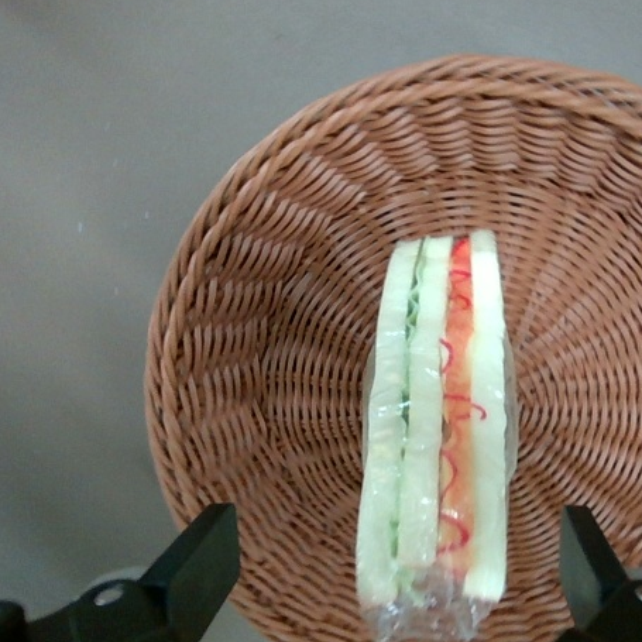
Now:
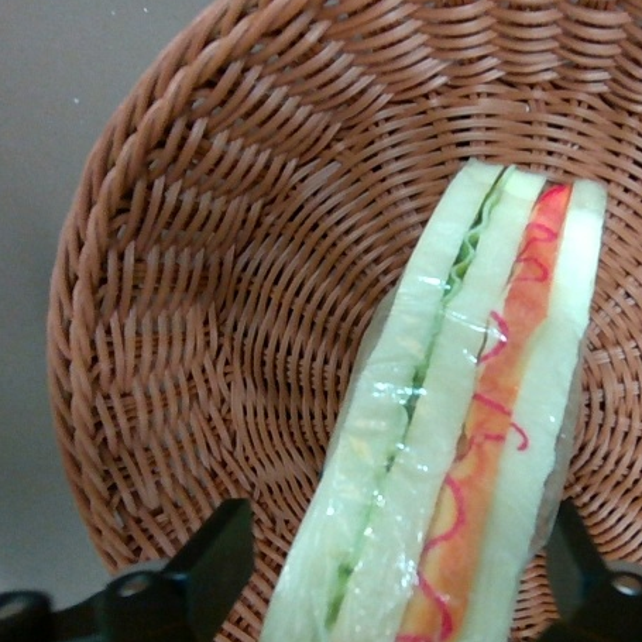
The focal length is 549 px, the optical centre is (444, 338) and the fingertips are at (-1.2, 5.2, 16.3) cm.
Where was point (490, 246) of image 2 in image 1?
[427, 296]
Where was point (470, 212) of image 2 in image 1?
[407, 278]
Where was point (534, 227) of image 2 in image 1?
[453, 274]
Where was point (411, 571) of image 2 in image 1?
[434, 511]
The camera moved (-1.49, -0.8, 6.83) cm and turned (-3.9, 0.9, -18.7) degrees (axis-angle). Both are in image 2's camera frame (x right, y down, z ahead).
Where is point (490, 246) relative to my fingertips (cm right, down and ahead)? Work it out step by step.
Match in image 1: (427, 296)
Lens distortion: small
Without the rotation = (427, 296) rotated by (3.9, -0.9, 18.7) degrees = (439, 254)
Parallax in x = 439 - 490 = -51 px
Pixels from centre = 439 - 444 = -5 px
Depth = (focal length * move right - pixels from centre * move ahead) / parallax = (549 * (-1.49) - (-5) * 6.83) / (-51) = (-818.01 - (-34.15)) / (-51) = -783.86 / (-51) = 15.4 cm
Right of the camera = (x - centre x) * depth / focal length = (490 - 444) * 15.4 / 549 = 1.3 cm
Down from the camera = (y - centre y) * depth / focal length = (246 - 338) * 15.4 / 549 = -2.6 cm
From the fingertips = (right, down, depth) - fingertips = (1.3, -2.6, 15.4) - (-1.2, 5.2, 16.3) = (2.5, -7.8, -0.9) cm
Would the fingertips close on that exact spot? no
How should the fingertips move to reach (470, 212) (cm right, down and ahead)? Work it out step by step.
Match in image 1: (407, 278)
Lens distortion: small
Without the rotation = (407, 278) rotated by (3.9, -0.9, 18.7) degrees = (426, 230)
Parallax in x = 426 - 470 = -44 px
Pixels from centre = 426 - 444 = -18 px
Depth = (focal length * move right - pixels from centre * move ahead) / parallax = (549 * (-1.49) - (-18) * 6.83) / (-44) = (-818.01 - (-122.94)) / (-44) = -695.07 / (-44) = 15.8 cm
Right of the camera = (x - centre x) * depth / focal length = (470 - 444) * 15.8 / 549 = 0.7 cm
Down from the camera = (y - centre y) * depth / focal length = (212 - 338) * 15.8 / 549 = -3.6 cm
From the fingertips = (right, down, depth) - fingertips = (0.7, -3.6, 15.8) - (-1.2, 5.2, 16.3) = (1.9, -8.8, -0.5) cm
Would the fingertips close on that exact spot? no
